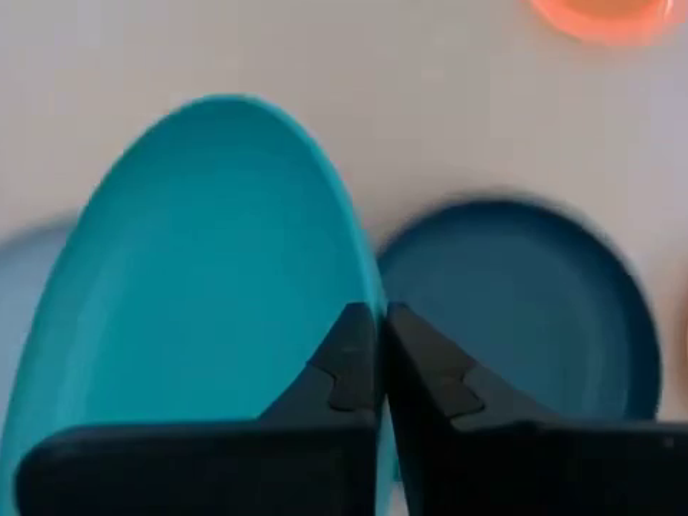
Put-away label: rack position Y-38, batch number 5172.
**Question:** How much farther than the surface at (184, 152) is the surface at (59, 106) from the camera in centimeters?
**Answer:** 12.4

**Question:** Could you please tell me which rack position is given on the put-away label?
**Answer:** The rack position is Y-38.

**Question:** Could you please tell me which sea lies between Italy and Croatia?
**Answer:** The Adriatic Sea

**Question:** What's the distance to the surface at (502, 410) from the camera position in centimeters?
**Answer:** 6.2

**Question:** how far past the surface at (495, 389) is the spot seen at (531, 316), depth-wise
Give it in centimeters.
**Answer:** 23.7

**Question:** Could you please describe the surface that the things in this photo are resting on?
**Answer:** A plain, pale beige surface

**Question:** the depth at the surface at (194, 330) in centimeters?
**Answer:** 16.4

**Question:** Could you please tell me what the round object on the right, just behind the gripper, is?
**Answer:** A dark blue plate

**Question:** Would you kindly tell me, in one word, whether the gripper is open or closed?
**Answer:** Closed

